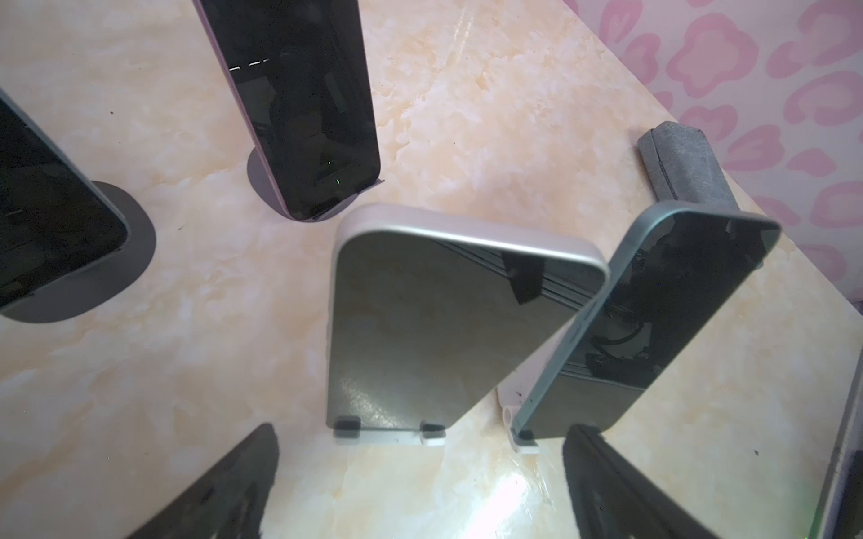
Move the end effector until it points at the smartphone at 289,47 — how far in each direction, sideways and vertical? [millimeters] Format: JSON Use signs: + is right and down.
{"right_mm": -58, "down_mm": -110}
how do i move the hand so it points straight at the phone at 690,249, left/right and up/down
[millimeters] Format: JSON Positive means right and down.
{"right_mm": 108, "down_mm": -41}
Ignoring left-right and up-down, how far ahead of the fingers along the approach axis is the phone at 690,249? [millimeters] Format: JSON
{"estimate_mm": 47}
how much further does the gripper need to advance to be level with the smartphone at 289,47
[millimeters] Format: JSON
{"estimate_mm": 105}
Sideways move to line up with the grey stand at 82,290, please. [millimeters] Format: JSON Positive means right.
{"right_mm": -194}
